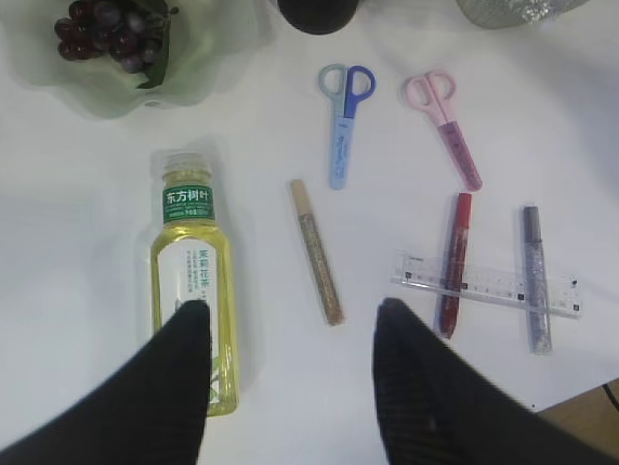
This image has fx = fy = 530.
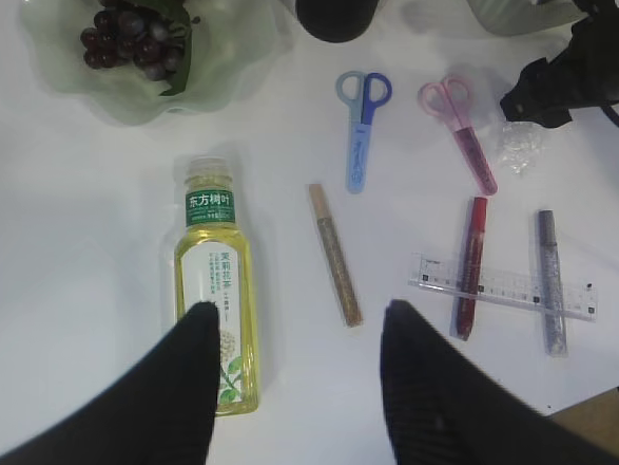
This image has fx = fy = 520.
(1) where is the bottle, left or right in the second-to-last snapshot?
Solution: left
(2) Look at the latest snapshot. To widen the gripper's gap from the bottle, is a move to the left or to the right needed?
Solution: right
